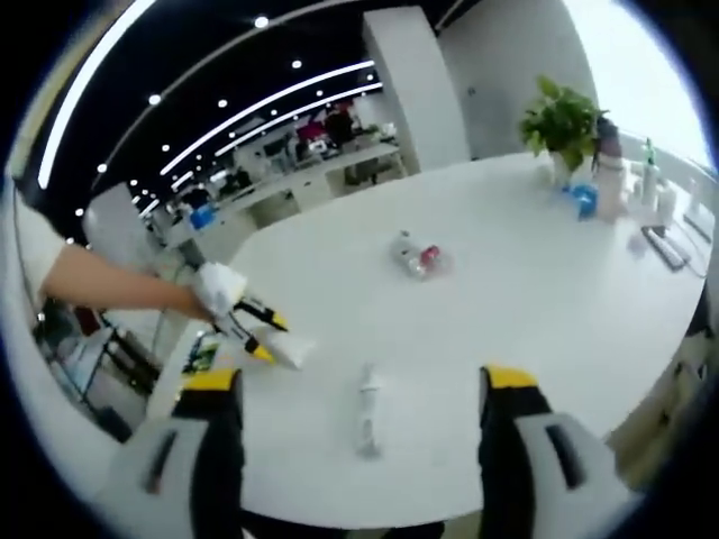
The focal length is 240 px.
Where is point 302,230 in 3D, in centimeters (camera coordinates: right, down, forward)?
(-22.7, -14.1, 89.8)

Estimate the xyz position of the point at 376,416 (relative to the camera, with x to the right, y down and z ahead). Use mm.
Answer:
(19, 172, 231)

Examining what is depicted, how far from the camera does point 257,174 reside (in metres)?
5.019

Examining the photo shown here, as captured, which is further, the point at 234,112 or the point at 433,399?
the point at 234,112

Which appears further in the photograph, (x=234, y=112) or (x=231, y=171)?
(x=231, y=171)

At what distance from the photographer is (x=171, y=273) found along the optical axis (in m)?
2.845

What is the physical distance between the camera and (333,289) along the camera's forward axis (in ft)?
1.668

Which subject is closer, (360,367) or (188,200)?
(360,367)

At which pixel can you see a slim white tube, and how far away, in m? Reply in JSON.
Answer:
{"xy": [366, 405], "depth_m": 0.240}

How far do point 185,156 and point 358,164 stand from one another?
4377 mm

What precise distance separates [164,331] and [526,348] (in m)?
2.403

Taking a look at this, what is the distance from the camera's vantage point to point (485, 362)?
257 mm

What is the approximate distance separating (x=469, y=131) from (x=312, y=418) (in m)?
3.910

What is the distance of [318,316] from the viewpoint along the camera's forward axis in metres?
0.450

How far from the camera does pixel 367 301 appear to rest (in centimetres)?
43.7

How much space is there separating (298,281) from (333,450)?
428mm

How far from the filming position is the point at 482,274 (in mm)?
388

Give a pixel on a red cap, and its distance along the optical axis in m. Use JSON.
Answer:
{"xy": [433, 253], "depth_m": 0.439}

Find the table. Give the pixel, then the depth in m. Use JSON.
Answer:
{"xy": [504, 281], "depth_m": 0.354}

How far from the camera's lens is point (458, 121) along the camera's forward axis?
2.179 metres
